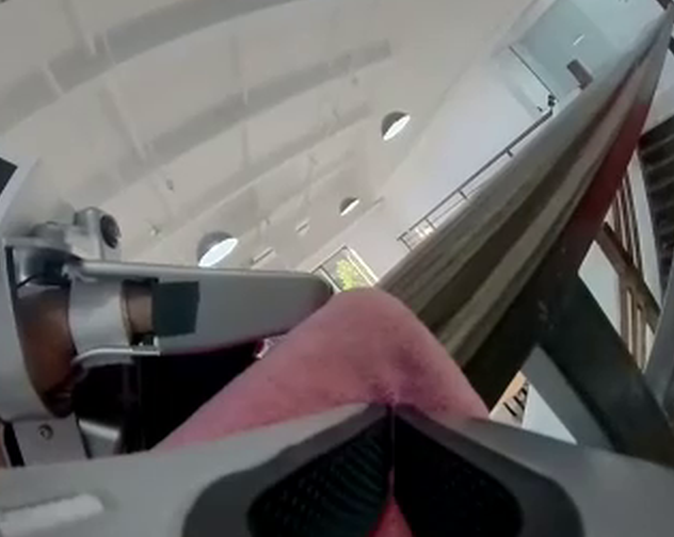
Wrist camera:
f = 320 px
For this image, determine the depth of the spot at pixel (x=466, y=1).
A: 6.09 m
B: 2.99 m
B

Find the depth of the spot at pixel (x=632, y=207).
A: 3.56 m
B: 2.07 m
C: 6.11 m
B

Depth to the spot at pixel (x=344, y=169), please.
A: 5.82 m
B: 2.98 m
A

quick q: the spot at pixel (x=284, y=250) farther from cam than the spot at pixel (x=225, y=182)?
A: No
B: Yes
B

